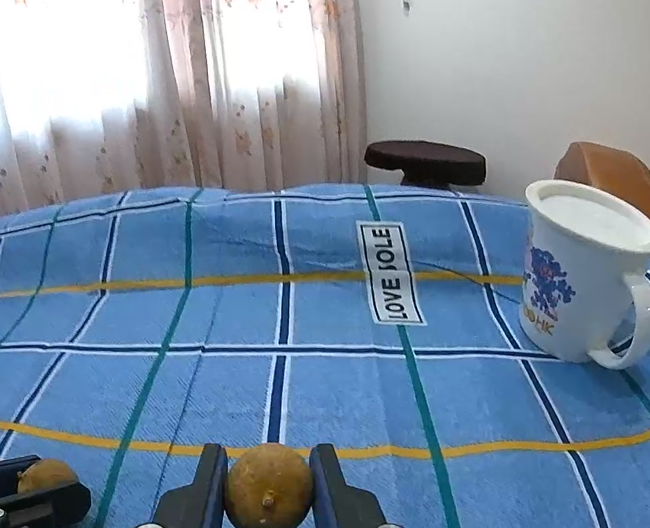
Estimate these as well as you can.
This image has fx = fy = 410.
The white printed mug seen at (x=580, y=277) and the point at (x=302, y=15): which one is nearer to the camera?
The white printed mug seen at (x=580, y=277)

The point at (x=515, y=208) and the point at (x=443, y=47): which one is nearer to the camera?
The point at (x=515, y=208)

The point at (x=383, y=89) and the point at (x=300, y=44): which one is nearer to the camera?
The point at (x=300, y=44)

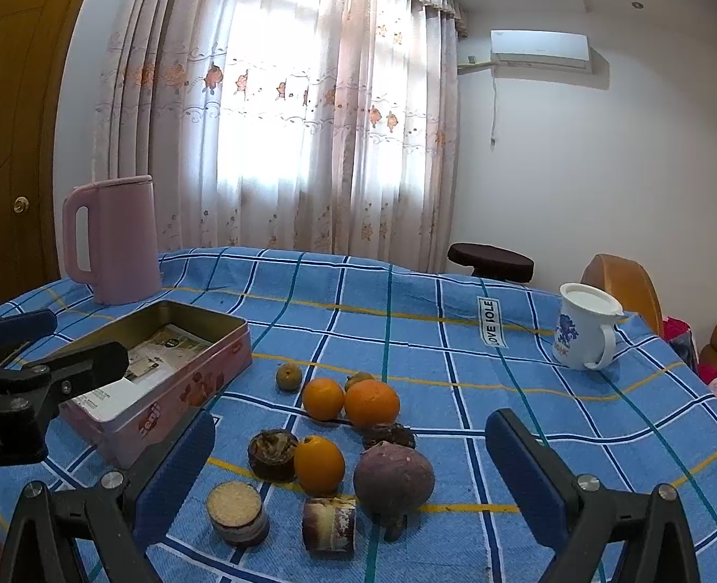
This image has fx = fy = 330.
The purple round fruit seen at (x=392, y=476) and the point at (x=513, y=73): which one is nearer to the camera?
The purple round fruit seen at (x=392, y=476)

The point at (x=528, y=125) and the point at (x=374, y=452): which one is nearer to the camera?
The point at (x=374, y=452)

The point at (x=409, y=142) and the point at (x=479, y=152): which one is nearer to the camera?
The point at (x=409, y=142)

